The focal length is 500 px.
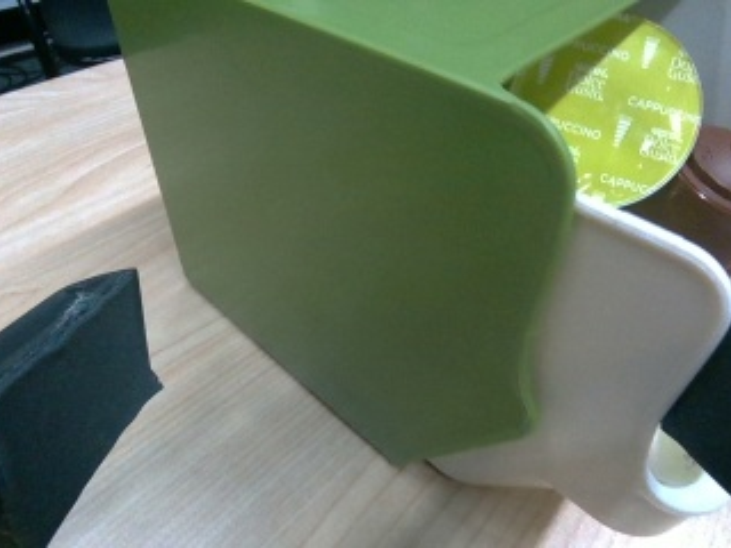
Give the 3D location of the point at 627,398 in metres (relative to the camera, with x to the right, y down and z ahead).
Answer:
(0.042, 0.020, 0.082)

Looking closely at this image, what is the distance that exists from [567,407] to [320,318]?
0.07 metres

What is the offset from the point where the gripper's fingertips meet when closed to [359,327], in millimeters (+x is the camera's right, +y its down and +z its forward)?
(-6, 7, 18)

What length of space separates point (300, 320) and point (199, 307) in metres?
0.07

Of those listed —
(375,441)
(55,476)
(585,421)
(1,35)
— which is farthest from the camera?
(1,35)

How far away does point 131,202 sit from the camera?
9.84 inches

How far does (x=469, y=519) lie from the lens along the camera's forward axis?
15.5 cm

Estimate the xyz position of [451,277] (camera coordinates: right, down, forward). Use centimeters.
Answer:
(1.7, 0.1, 9.8)

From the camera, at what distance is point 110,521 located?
14.6 cm

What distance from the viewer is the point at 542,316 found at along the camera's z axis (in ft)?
0.30

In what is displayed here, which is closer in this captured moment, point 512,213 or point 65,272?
point 512,213

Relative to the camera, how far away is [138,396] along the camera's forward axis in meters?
0.08

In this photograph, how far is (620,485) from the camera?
0.09 meters

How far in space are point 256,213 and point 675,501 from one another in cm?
11.5

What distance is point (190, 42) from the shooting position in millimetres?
121

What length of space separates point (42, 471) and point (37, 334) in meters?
0.02

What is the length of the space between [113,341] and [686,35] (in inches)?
7.48

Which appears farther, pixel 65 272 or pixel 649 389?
pixel 65 272

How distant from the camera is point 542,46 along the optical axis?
0.09m

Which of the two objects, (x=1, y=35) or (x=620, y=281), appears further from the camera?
(x=1, y=35)

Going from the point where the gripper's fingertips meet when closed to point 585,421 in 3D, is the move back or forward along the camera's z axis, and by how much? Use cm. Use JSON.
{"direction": "back", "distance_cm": 2.4}

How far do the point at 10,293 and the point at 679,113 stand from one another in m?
0.26

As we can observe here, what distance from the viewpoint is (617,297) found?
0.07 m

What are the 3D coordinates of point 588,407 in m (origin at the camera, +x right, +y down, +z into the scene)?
(0.039, 0.023, 0.088)

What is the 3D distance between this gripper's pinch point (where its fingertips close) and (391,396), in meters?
0.04

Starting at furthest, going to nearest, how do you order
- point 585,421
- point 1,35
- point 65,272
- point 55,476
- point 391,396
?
point 1,35, point 65,272, point 391,396, point 585,421, point 55,476

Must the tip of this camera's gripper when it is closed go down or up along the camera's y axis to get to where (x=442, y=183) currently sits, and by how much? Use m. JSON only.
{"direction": "up", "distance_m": 0.023}
